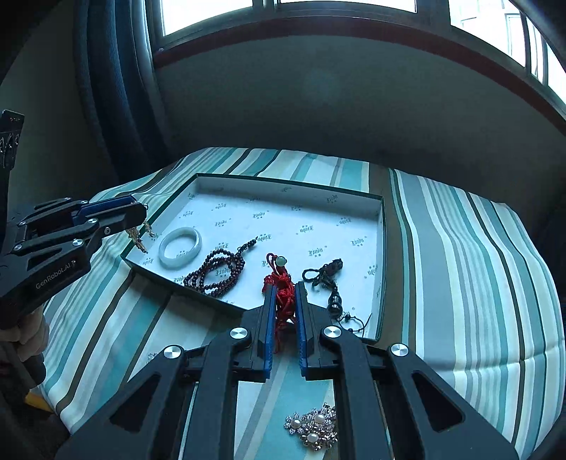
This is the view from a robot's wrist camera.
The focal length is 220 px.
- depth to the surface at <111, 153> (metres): 0.619
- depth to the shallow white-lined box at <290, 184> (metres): 0.332
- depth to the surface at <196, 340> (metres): 0.200
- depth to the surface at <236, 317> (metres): 0.215
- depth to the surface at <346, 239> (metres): 0.285
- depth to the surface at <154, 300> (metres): 0.233
